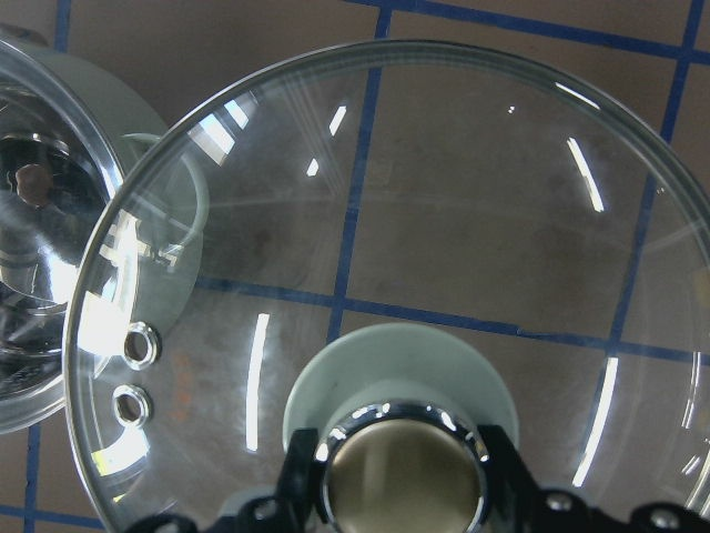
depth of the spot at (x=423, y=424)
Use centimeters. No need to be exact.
13 cm
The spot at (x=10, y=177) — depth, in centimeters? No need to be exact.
38 cm
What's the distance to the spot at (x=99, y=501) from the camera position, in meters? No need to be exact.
0.19 m
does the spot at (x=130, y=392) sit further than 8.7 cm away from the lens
yes
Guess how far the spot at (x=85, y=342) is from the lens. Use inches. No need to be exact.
8 in
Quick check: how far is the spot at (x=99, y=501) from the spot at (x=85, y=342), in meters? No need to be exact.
0.06 m
